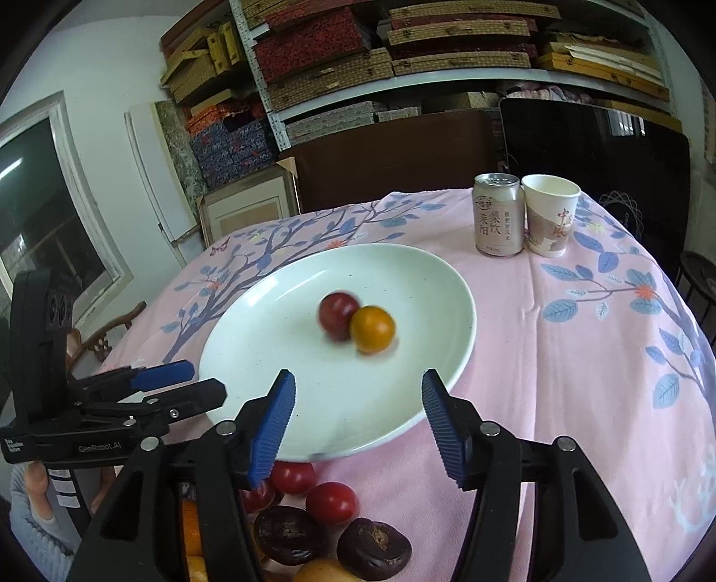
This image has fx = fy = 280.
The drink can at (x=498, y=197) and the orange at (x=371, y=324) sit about 7.7 in from each other.
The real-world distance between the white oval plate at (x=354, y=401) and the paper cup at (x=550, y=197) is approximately 10.7 in.
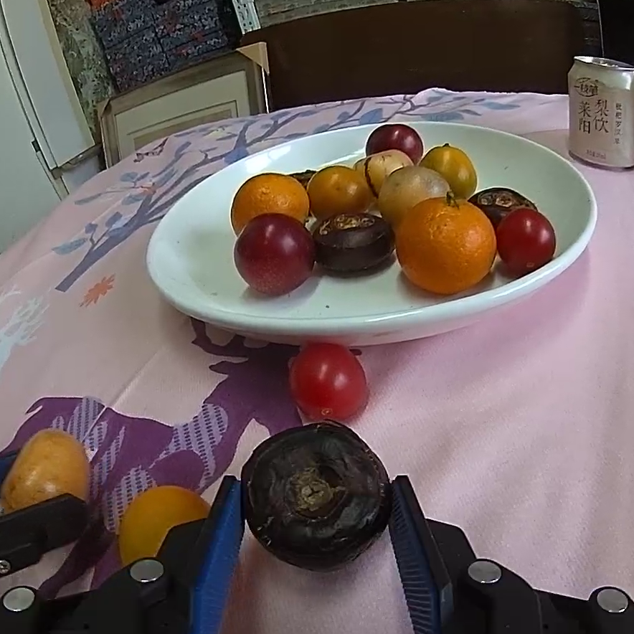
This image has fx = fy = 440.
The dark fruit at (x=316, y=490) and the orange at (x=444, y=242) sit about 4.5 in from each other.
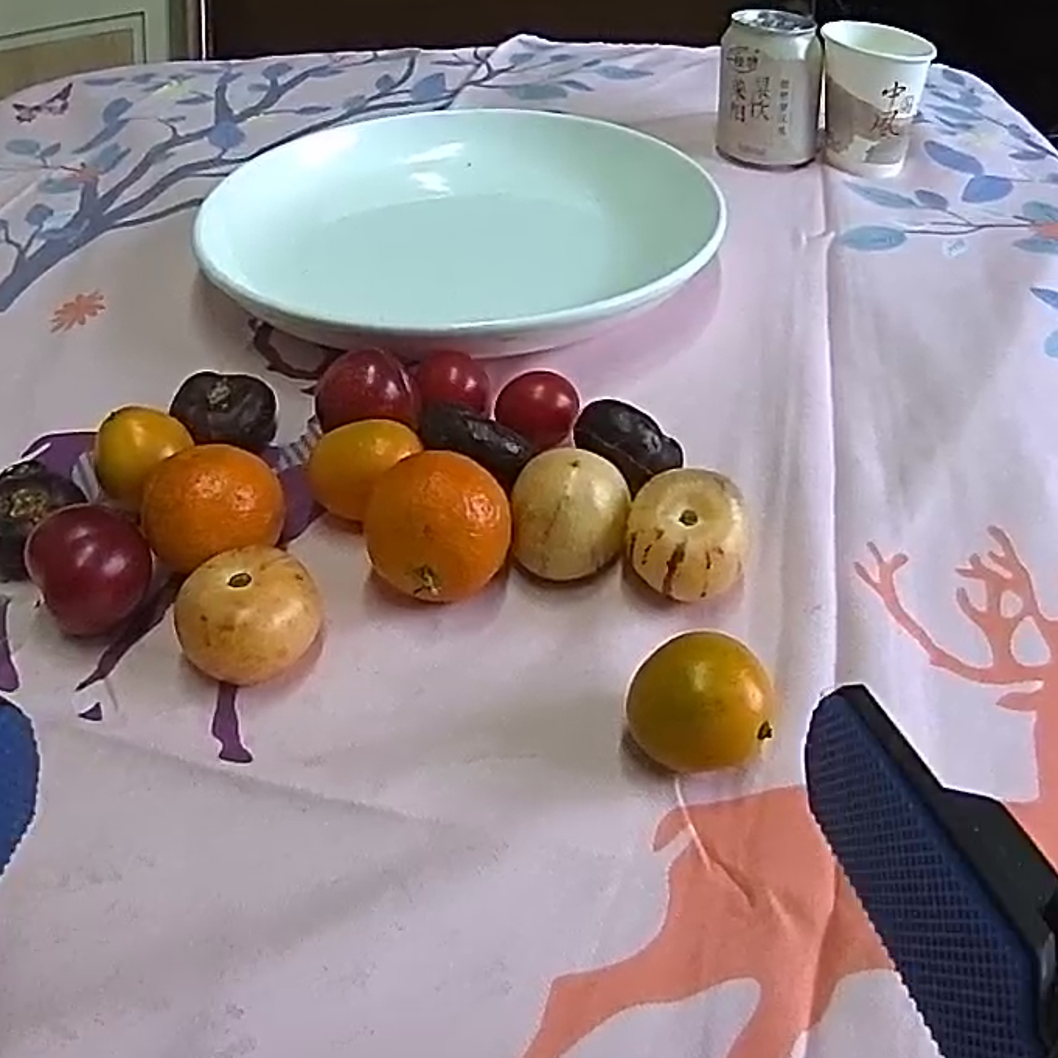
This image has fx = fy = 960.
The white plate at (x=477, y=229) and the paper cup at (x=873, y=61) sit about 10.1 in from each other.
